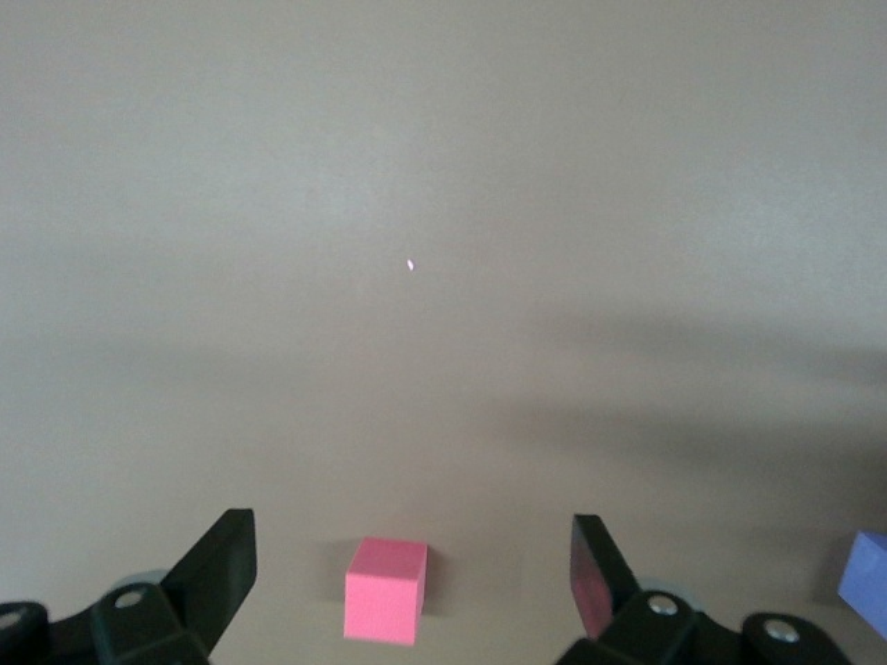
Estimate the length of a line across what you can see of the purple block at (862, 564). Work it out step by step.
Real size ≈ 6.7 cm
Opposite edges: (862, 532), (862, 617)
Apparent size = 617 − 532 = 85 px
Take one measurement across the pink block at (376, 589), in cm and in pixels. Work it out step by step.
Real size ≈ 6.4 cm
Opposite edges: (345, 586), (422, 594)
Apparent size = √((422 − 345)² + (594 − 586)²) = 77 px
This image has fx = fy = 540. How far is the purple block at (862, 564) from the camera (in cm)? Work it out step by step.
Distance from the camera = focal length × real size / apparent size = 540 × 6.7 / 85 = 42.6 cm
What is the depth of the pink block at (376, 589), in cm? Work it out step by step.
Distance from the camera = focal length × real size / apparent size = 540 × 6.4 / 77 = 44.9 cm
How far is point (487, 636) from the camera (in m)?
0.506
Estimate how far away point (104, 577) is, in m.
0.527
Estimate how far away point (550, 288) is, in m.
0.445
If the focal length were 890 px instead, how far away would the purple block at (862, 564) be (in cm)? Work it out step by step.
Distance from the camera = focal length × real size / apparent size = 890 × 6.7 / 85 = 70.2 cm
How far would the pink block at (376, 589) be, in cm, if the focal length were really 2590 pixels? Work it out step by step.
Distance from the camera = focal length × real size / apparent size = 2590 × 6.4 / 77 = 215.3 cm
